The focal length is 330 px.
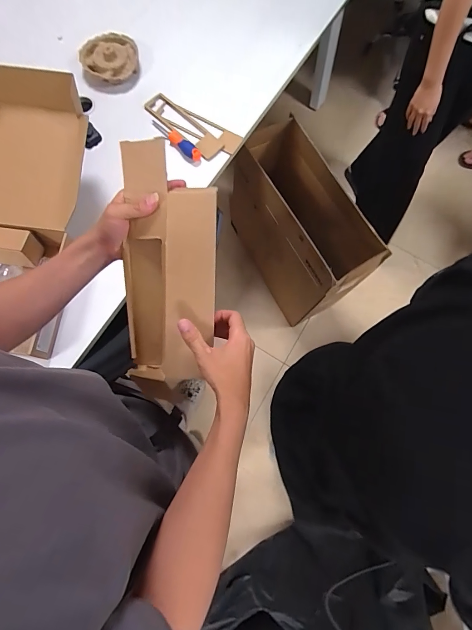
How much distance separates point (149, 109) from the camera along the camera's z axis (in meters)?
0.855

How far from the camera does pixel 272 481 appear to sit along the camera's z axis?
130.9cm

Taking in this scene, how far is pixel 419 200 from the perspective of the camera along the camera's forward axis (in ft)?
6.068

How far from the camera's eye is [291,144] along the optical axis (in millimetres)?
1096

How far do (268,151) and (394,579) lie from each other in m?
1.379

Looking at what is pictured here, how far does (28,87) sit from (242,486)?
1.387m

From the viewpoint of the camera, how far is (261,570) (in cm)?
105.7

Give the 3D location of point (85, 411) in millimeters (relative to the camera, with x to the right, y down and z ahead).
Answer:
(-155, 98, 339)

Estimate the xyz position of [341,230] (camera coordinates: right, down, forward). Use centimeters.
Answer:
(35.5, -28.7, 112.0)

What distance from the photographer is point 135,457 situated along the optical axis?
360mm

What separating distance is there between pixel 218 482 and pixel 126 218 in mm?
349

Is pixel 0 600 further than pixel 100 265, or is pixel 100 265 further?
pixel 100 265

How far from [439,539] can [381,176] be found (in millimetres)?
1515

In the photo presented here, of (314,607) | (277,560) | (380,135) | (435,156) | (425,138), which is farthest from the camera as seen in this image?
(435,156)

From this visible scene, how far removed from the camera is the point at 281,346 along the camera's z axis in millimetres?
1519

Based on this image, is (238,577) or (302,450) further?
(238,577)

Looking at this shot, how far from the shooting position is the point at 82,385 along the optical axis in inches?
13.71

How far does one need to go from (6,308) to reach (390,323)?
0.519m

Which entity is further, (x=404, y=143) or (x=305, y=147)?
(x=404, y=143)

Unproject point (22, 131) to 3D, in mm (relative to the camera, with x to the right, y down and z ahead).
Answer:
(-473, -407, 698)

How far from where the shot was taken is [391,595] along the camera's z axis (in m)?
0.957

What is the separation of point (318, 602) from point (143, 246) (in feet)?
3.545

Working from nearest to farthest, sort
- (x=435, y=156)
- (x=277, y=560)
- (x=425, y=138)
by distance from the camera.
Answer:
(x=277, y=560) → (x=425, y=138) → (x=435, y=156)
